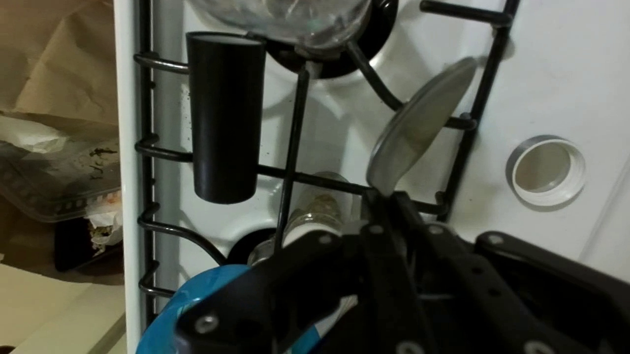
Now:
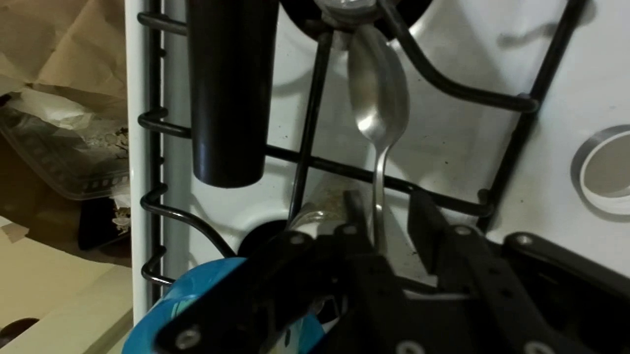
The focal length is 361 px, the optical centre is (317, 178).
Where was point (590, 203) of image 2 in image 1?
[522, 198]
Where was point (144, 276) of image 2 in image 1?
[141, 288]
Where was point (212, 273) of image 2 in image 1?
[212, 279]
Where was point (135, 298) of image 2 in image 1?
[128, 312]
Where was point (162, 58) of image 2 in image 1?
[152, 89]
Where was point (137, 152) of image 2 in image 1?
[130, 176]
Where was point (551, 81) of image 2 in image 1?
[486, 103]
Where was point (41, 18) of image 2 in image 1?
[12, 46]
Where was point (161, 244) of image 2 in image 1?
[154, 258]
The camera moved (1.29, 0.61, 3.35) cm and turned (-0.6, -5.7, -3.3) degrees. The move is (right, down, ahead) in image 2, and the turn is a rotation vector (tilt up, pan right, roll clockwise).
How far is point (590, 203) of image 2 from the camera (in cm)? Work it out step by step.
Same point in image 1: (522, 198)
Lens distortion: small
With the camera's turn undone = (522, 198) rotated by (0.6, 5.7, 3.3) degrees = (571, 209)
Disparity in x = 571 - 590 = -19 px
Pixels from centre = 571 - 317 = 254 px
Depth = (focal length * move right - pixels from centre * move ahead) / disparity = (361 * 1.29 - 254 * 3.35) / (-19) = (465.69 - 850.9) / (-19) = -385.21 / (-19) = 20.3 cm
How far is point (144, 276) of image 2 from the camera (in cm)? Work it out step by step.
Same point in image 1: (141, 288)
Lens distortion: small
With the camera's turn undone = (141, 288) rotated by (0.6, 5.7, 3.3) degrees = (178, 270)
Disparity in x = 178 - 144 = 34 px
Pixels from centre = 178 - 317 = -139 px
Depth = (focal length * move right - pixels from centre * move ahead) / disparity = (361 * 1.29 - (-139) * 3.35) / 34 = (465.69 - (-465.65)) / 34 = 931.34 / 34 = 27.4 cm
